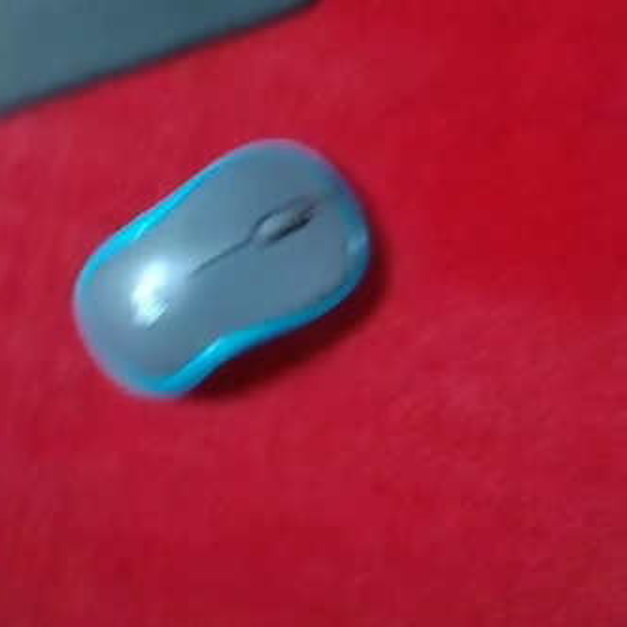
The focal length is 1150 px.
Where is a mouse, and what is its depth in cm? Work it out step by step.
Location: (255, 248)
Opposite edges: (83, 343), (353, 191)
Size in the image = √((353 − 83)² + (343 − 191)²) = 310 px
Actual size ≈ 9.8 cm
Distance = focal length × actual size / size in the image = 1150 × 9.8 / 310 = 36.4 cm
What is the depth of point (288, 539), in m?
0.382
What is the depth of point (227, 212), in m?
0.357
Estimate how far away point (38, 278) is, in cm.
40.0
